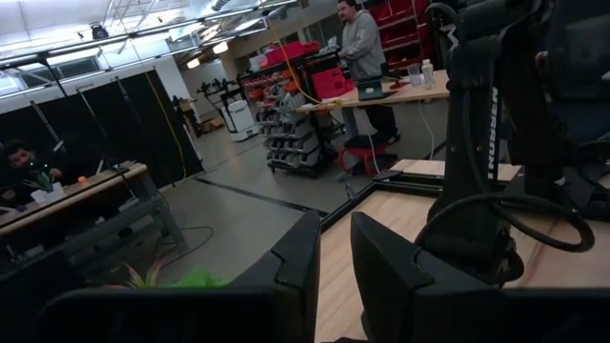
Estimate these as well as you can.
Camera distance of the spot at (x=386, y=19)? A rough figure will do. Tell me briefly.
About 450 cm.
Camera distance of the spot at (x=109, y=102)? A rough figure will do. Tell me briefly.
About 373 cm.
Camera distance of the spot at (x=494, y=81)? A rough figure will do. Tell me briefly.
About 29 cm.
